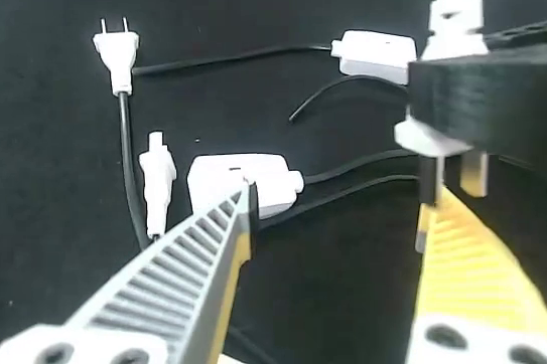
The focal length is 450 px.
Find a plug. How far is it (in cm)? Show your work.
Pixel: (155, 162)
Edge pixels: (144, 186), (172, 182)
Span in pixels = √((172 − 144)² + (186 − 182)²) = 28 px
Physical span ≈ 1.2 cm
Distance = focal length × physical span ÷ span in pixels = 450 × 1.2 ÷ 28 = 19.3 cm
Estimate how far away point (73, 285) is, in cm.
18.4
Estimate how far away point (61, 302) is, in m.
0.179
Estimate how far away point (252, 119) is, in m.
0.257
